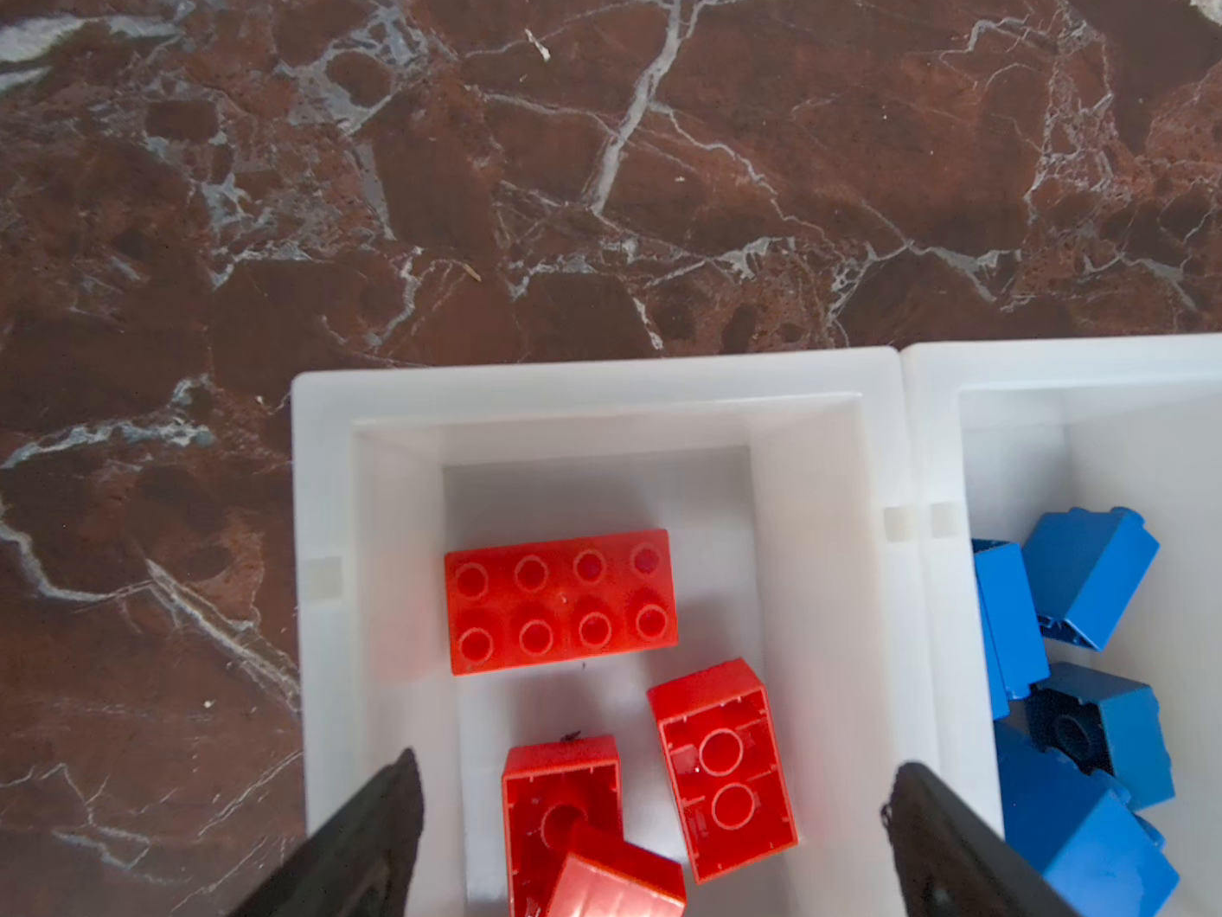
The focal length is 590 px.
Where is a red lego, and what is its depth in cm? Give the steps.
Location: (712, 715)
Edges: (671, 783), (777, 756)
Size in pixels = √((777 − 671)² + (783 − 756)²) = 109 px
True size ≈ 3.1 cm
Depth = focal length × true size / size in pixels = 590 × 3.1 / 109 = 16.8 cm
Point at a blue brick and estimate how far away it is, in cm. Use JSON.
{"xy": [1092, 848], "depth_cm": 15.3}
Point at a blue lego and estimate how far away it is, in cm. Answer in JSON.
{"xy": [1086, 552], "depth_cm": 18.4}
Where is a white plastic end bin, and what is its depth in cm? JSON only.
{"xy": [822, 473], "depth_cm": 14.0}
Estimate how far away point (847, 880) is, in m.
0.141
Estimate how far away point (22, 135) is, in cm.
17.5
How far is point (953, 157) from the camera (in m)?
0.220
